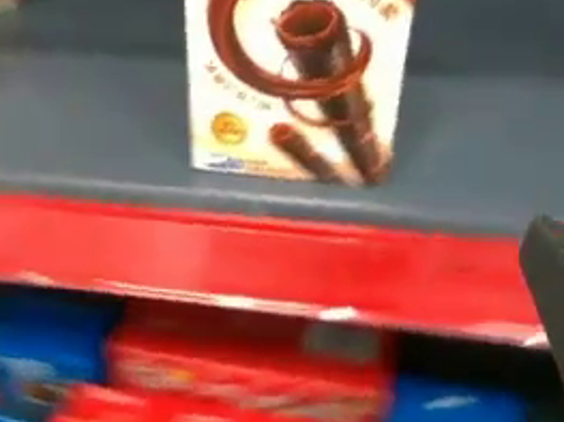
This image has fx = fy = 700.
**Question:** Camera distance of the point at (299, 18)? Round it. Tell me briefly.
**Answer:** Estimated at 0.27 m.

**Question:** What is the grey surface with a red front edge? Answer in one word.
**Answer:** Shelf

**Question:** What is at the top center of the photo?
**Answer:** It is a cream-colored box with brown rolled sticks pictured on it.

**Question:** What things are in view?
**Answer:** A box picturing chocolate rolls, a grey shelf with a red front edge, blurry red and blue packages below, and part of a dark object at the right edge.

